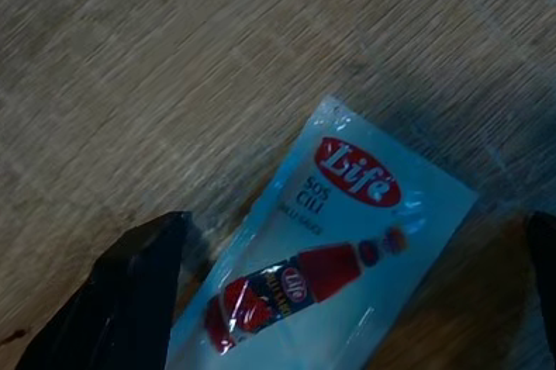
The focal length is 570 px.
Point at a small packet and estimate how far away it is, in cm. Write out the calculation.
Location: (352, 220)
Edges: (212, 272), (361, 368)
Span in pixels = sqrt((361 - 212)^2 + (368 - 272)^2) = 177 px
True span: about 3.3 cm
Distance = focal length * true span / span in pixels = 570 * 3.3 / 177 = 10.6 cm
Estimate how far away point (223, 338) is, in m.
0.105
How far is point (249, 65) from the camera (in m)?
0.110
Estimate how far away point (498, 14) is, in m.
0.108
